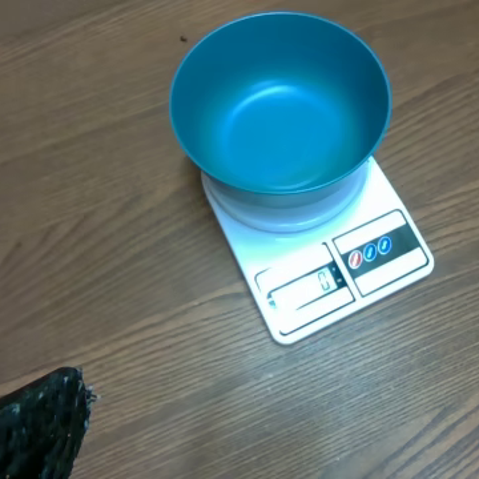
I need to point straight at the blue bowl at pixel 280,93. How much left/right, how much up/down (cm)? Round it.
2 centimetres left / 2 centimetres up.
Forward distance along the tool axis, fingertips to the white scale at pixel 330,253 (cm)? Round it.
25 centimetres.
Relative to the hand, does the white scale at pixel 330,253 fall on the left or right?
Right.
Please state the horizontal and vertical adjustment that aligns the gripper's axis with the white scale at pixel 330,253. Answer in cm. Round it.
3 centimetres right / 10 centimetres down.
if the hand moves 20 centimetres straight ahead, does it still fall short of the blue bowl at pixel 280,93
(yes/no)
Yes.
